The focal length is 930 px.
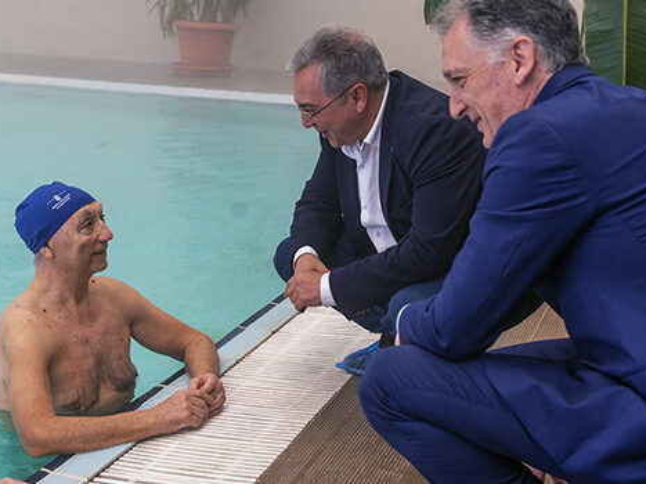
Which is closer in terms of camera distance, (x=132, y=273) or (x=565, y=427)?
(x=565, y=427)

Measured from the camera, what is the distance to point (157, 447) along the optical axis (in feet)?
9.04

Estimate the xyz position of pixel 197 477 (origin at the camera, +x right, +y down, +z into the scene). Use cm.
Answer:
(-35, 66, 259)

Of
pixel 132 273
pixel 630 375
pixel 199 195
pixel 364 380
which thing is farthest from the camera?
pixel 199 195

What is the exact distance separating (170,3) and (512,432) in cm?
1385

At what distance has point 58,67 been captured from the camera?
46.2 feet

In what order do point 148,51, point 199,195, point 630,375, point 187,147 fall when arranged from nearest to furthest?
point 630,375
point 199,195
point 187,147
point 148,51

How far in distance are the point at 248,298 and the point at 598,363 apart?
395 cm

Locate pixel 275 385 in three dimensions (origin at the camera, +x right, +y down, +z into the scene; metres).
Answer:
(-0.17, 0.50, 3.28)

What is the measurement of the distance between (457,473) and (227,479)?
2.40 feet

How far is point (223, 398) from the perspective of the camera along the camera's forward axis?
3078mm

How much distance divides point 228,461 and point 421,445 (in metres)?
0.76

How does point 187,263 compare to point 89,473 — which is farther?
point 187,263

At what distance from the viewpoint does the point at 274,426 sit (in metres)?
2.95

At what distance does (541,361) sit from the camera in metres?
2.05

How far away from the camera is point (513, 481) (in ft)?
6.96

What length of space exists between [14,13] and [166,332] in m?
14.0

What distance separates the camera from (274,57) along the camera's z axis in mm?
15294

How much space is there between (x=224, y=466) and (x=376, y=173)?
1185 mm

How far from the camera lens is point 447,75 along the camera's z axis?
2161mm

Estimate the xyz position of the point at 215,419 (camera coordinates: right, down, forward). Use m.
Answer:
(-0.35, 0.57, 2.99)

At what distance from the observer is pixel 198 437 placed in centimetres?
285

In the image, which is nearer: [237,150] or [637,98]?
[637,98]
